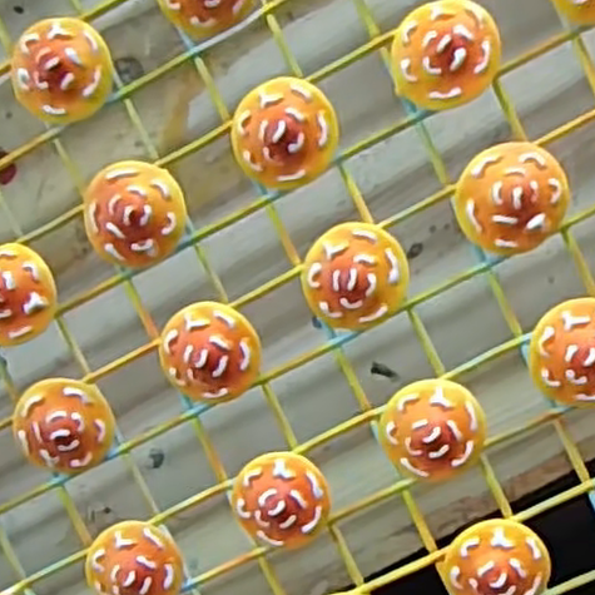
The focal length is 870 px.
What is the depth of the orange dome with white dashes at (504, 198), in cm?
16.3
